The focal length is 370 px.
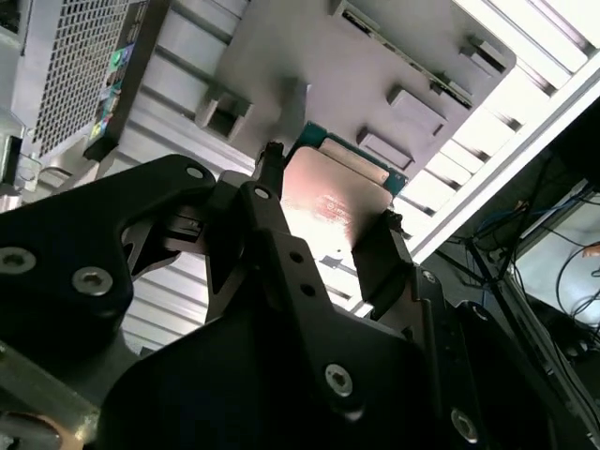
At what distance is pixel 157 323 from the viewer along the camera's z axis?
1.768ft

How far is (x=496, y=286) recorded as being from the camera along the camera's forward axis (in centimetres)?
113.3

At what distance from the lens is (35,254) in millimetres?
63

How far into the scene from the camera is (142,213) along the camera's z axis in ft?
0.280

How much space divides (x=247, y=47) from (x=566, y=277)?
1.562 meters

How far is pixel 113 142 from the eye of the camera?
35.7 centimetres

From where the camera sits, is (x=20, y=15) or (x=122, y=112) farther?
(x=122, y=112)

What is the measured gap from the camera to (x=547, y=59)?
321 millimetres

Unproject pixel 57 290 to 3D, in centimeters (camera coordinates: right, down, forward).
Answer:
(-3.9, 1.1, 6.0)

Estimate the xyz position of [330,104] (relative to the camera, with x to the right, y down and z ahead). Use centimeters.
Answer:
(3.0, -10.9, 34.2)

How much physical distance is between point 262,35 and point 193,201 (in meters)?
0.259

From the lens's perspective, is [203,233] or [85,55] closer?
[203,233]

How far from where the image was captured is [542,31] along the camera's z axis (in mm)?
308

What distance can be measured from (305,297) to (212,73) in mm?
311

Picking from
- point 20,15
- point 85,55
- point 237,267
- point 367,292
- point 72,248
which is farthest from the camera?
point 85,55

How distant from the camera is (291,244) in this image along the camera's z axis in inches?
3.50

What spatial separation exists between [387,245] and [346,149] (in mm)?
38

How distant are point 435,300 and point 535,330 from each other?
48.33 inches

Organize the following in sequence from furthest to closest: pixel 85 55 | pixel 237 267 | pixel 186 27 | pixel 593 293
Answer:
1. pixel 593 293
2. pixel 186 27
3. pixel 85 55
4. pixel 237 267

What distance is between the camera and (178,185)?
0.098 metres

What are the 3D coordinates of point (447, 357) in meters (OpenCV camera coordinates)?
(0.033, 0.029, 0.081)

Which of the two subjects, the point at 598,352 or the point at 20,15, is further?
the point at 598,352

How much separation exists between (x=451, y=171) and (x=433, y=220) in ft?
0.208
